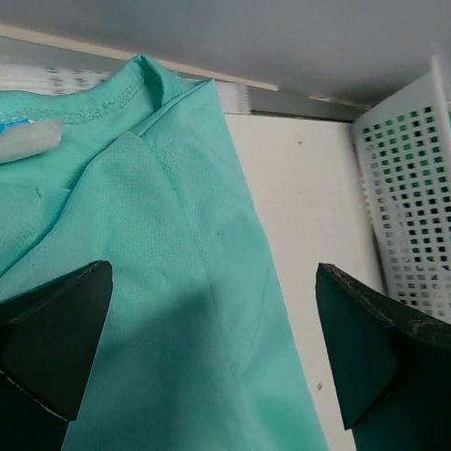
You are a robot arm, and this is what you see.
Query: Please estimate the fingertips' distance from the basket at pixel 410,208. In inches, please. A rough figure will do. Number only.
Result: 13
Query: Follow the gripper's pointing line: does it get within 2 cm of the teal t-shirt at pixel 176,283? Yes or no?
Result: no
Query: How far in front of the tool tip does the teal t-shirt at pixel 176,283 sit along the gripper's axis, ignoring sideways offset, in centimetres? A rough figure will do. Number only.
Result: 1
